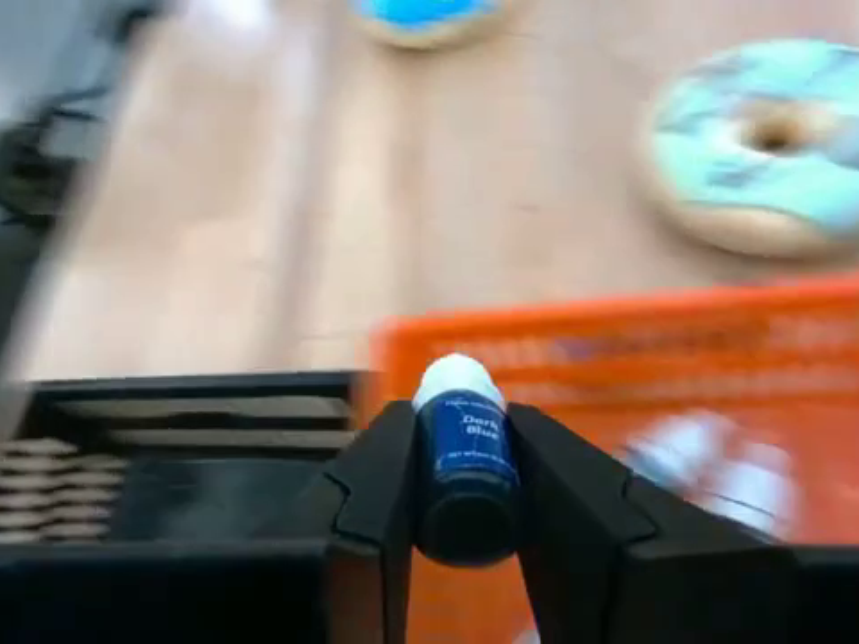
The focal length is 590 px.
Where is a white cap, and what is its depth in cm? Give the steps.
Pixel: (459, 380)
Opposite edges: (419, 383), (492, 381)
Span in the image = √((492 − 419)² + (383 − 381)²) = 73 px
Real span ≈ 1.4 cm
Depth = focal length × real span / span in the image = 590 × 1.4 / 73 = 11.3 cm
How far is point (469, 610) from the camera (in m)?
0.18
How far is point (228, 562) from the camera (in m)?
0.04
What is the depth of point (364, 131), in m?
0.30
